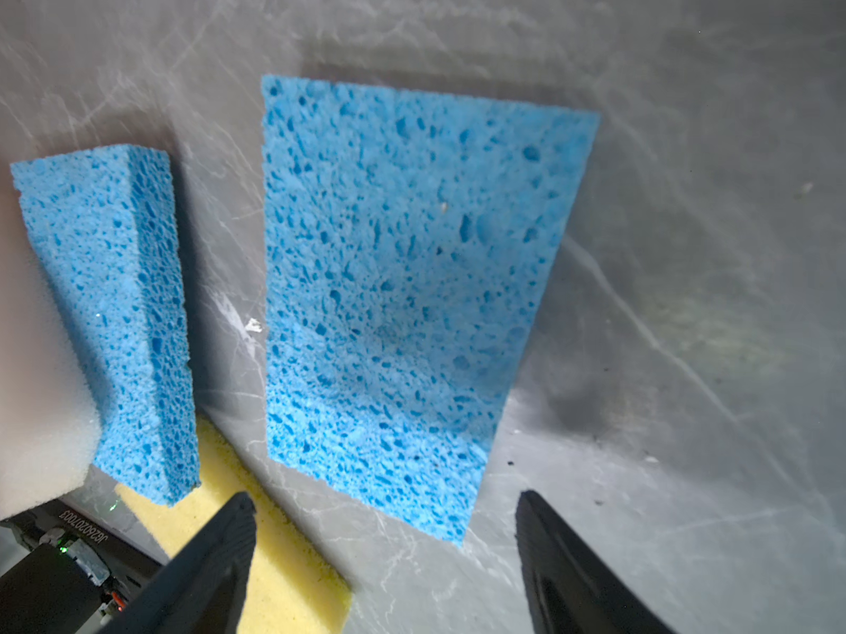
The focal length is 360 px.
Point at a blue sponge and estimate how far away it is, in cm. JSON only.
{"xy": [422, 188], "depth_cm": 8.3}
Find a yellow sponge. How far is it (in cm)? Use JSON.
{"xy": [299, 595], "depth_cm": 15.7}
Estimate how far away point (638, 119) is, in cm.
7.7
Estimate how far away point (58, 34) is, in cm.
12.5
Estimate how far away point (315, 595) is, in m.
0.160
